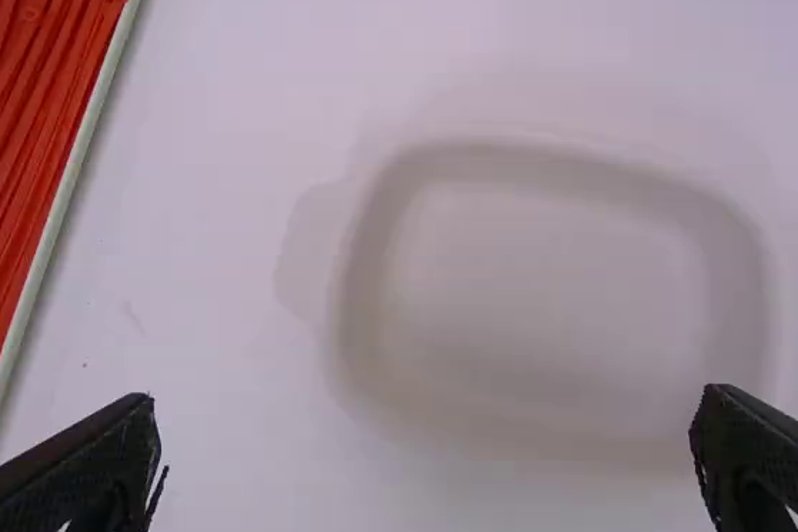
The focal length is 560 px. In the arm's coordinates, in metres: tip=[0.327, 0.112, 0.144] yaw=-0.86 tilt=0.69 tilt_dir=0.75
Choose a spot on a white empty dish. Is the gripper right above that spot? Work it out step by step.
White empty dish: pixel (546, 287)
Going straight down, the gripper lands at: (444, 376)
Offset right in the picture ≈ 0.050 m
Offset up in the picture ≈ 0.041 m
Picture right, in the arm's axes = (cos(yaw), sin(yaw)) = (cos(-0.86), sin(-0.86)) = (0.652, -0.758)
Picture up, in the arm's axes = (-sin(yaw), cos(yaw)) = (0.758, 0.652)
Move = offset right × picture right + offset up × picture up = 0.050 × (0.652, -0.758) + 0.041 × (0.758, 0.652) = (0.064, -0.011) m
Target = tip + move = (0.327, 0.112) + (0.064, -0.011) = (0.391, 0.101) m
Length of the move = √(0.064² + (-0.011)²) = 0.065 m
Lined up (within 0.02 m)? 0.065 ≥ 0.02, so no
